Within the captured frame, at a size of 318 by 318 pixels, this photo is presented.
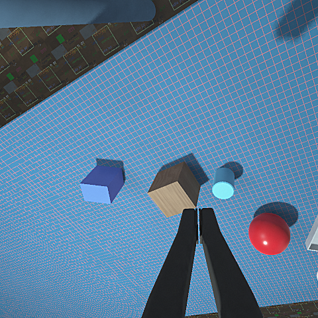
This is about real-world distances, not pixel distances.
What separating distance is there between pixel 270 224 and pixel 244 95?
200 millimetres

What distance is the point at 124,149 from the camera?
0.40m

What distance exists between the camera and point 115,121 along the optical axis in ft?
1.22

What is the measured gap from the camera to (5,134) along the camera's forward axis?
0.45 meters

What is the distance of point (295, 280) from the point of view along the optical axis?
0.45 m

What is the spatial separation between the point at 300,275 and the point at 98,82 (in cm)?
51.7

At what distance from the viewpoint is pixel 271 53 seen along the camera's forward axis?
0.26 meters

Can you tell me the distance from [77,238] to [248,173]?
0.41 m

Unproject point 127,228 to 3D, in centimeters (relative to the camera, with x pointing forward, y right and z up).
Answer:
(49.7, -6.2, -14.2)

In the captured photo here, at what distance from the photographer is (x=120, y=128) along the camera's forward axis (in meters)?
0.38

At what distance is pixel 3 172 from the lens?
1.645 ft

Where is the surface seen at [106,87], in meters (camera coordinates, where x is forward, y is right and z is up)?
(0.347, -0.072, 0.101)

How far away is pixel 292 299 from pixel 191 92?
0.51m

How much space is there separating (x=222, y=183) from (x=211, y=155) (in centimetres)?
5.0

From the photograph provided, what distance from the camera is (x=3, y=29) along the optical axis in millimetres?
1357

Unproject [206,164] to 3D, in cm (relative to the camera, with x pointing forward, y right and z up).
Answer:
(36.7, 7.6, -0.9)

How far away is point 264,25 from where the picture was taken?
25.1cm
